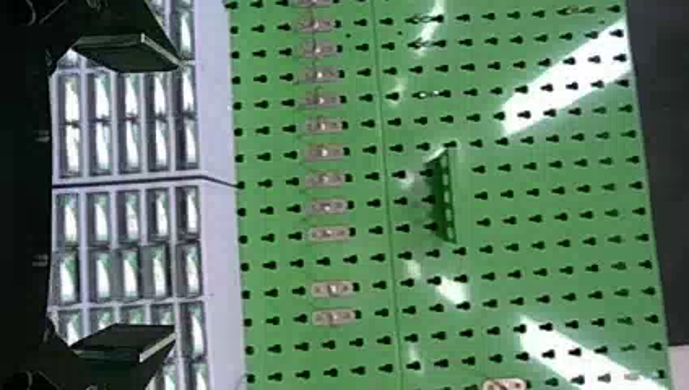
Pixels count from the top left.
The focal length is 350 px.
Tell me if point [155, 275] is farther away than point [264, 226].
Answer: no
How far away does point [411, 296] sit from the point where this was shot?
Answer: approx. 64 cm
How far into the scene is point [361, 78], counting from the camera?
Answer: approx. 67 cm
Work out how far point [421, 39] is from the camera's viewpoint.
Answer: approx. 67 cm
Depth to point [616, 251], please.
Answer: approx. 65 cm
